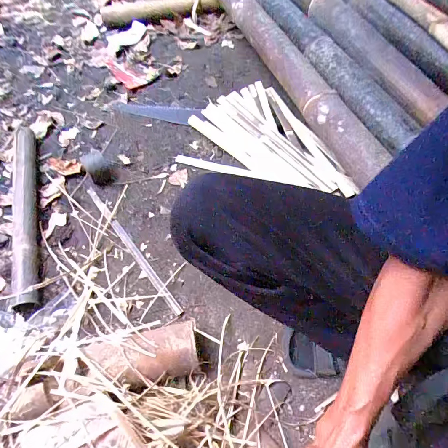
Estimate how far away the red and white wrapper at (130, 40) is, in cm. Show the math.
Edges: (121, 31), (137, 88)
Physical size ≈ 19.8 cm
Size in the image = √((137 − 121)² + (88 − 31)²) = 59 px
Focal length ≈ 330 px
Distance from the camera = focal length × physical size / size in the image = 330 × 19.8 / 59 = 110.7 cm
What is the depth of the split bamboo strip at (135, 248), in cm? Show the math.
Edges: (89, 189), (180, 315)
Physical size ≈ 33.2 cm
Size in the image = √((180 − 89)² + (315 − 189)²) = 155 px
Distance from the camera = focal length × physical size / size in the image = 330 × 33.2 / 155 = 70.7 cm
